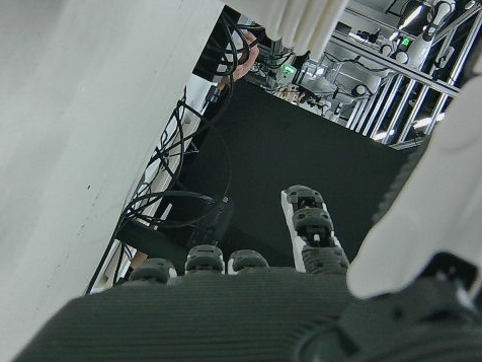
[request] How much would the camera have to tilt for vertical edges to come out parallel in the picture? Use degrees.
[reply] ~2°.
